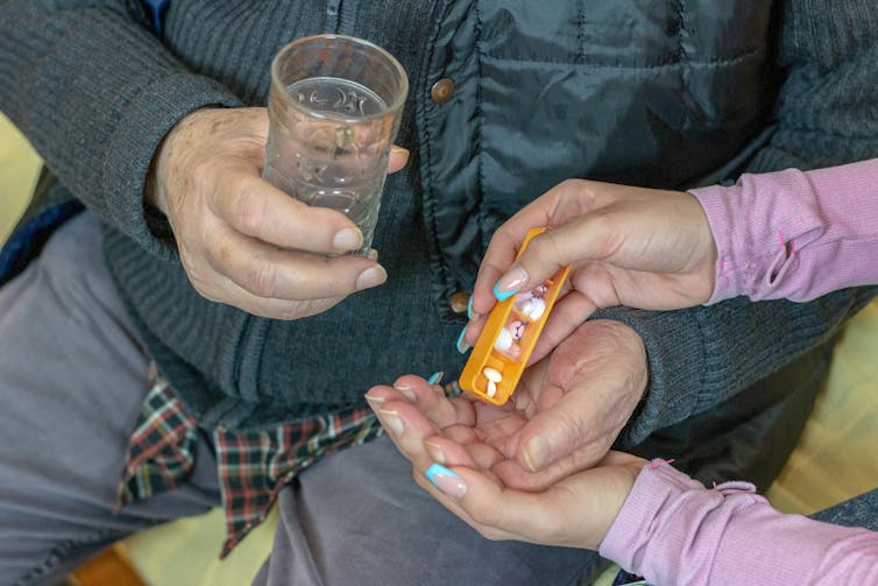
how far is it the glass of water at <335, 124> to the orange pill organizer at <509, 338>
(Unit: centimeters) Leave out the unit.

18.6

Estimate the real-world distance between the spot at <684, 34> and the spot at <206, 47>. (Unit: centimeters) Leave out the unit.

27.4

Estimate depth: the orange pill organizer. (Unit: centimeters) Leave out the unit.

78.7

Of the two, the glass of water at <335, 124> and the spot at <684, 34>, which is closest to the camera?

glass of water at <335, 124>

